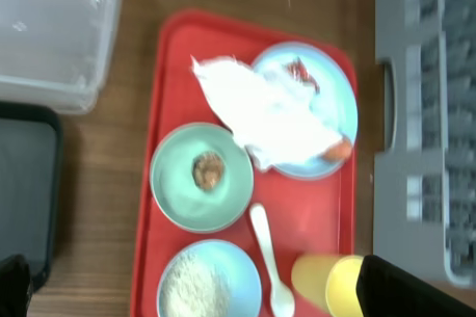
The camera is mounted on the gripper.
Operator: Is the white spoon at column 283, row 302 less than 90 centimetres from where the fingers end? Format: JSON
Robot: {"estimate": true}
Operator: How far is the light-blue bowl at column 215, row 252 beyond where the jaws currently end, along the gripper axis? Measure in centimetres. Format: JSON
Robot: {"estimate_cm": 22.8}
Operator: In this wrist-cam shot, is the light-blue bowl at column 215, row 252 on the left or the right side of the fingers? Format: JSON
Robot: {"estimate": "right"}
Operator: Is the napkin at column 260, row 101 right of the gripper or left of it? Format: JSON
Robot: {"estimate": "right"}
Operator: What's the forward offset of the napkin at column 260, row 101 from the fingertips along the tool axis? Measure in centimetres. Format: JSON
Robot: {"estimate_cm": 30.0}
